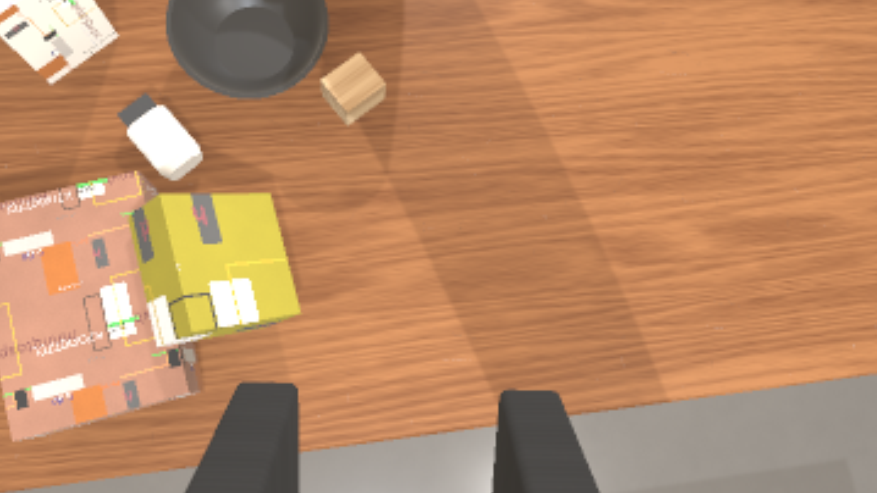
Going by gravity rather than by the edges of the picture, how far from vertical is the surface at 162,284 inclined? roughly 43 deg
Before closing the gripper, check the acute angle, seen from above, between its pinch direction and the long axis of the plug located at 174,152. roughly 47 deg
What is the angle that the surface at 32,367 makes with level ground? roughly 0 deg
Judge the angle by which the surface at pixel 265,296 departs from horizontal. roughly 43 deg
